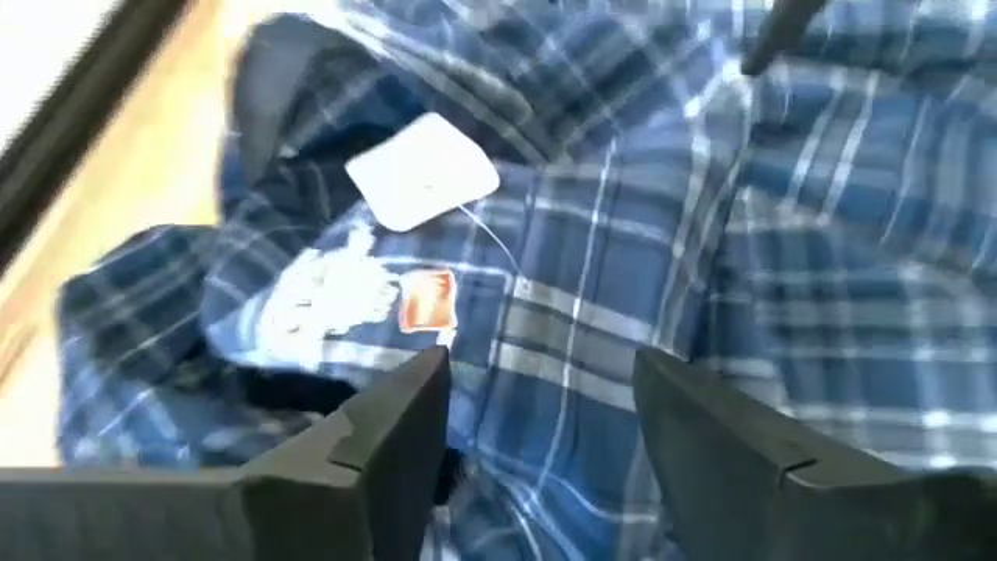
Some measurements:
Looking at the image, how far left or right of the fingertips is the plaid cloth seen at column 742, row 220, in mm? 108 right
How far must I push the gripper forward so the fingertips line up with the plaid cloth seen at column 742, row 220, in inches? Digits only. 5.9
